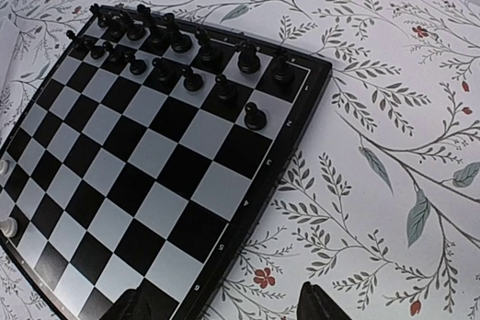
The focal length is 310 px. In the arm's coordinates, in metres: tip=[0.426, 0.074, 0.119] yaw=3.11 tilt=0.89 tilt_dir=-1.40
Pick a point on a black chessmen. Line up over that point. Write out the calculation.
Black chessmen: pixel (256, 120)
Where the gripper would land: (263, 287)
Error right in the picture: about 0.006 m, ignoring height (the point only appears left of the landing spot because of the viewpoint)
Error up in the picture: about 0.110 m
Picture right, in the arm's axes = (cos(yaw), sin(yaw)) = (cos(3.11), sin(3.11)) = (-1.000, 0.032)
Picture up, in the arm's axes = (-sin(yaw), cos(yaw)) = (-0.032, -1.000)
Move = error right * picture right + error up * picture up = 0.006 * (-1.000, 0.032) + 0.110 * (-0.032, -1.000) = (-0.010, -0.110) m
Goal = tip + move = (0.426, 0.074) + (-0.010, -0.110) = (0.416, -0.036) m
Length of the move = sqrt((-0.010)^2 + (-0.110)^2) = 0.110 m
Already lined up (within 0.02 m)? 0.110 >= 0.02, so no
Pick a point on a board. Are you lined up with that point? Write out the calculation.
Board: pixel (139, 180)
Where the gripper would land: (263, 287)
Error right in the picture: about -0.087 m
Error up in the picture: about 0.078 m
Picture right, in the arm's axes = (cos(yaw), sin(yaw)) = (cos(3.11), sin(3.11)) = (-1.000, 0.032)
Picture up, in the arm's axes = (-sin(yaw), cos(yaw)) = (-0.032, -1.000)
Move = error right * picture right + error up * picture up = -0.087 * (-1.000, 0.032) + 0.078 * (-0.032, -1.000) = (0.085, -0.081) m
Goal = tip + move = (0.426, 0.074) + (0.085, -0.081) = (0.511, -0.007) m
Length of the move = sqrt(0.085^2 + (-0.081)^2) = 0.117 m
Lined up (within 0.02 m)? 0.117 >= 0.02, so no
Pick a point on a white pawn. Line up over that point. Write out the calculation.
White pawn: pixel (8, 226)
Where the gripper would land: (263, 287)
Error right in the picture: about -0.224 m
Error up in the picture: about 0.040 m
Picture right, in the arm's axes = (cos(yaw), sin(yaw)) = (cos(3.11), sin(3.11)) = (-1.000, 0.032)
Picture up, in the arm's axes = (-sin(yaw), cos(yaw)) = (-0.032, -1.000)
Move = error right * picture right + error up * picture up = -0.224 * (-1.000, 0.032) + 0.040 * (-0.032, -1.000) = (0.223, -0.047) m
Goal = tip + move = (0.426, 0.074) + (0.223, -0.047) = (0.649, 0.027) m
Length of the move = sqrt(0.223^2 + (-0.047)^2) = 0.228 m
Already lined up (within 0.02 m)? 0.228 >= 0.02, so no
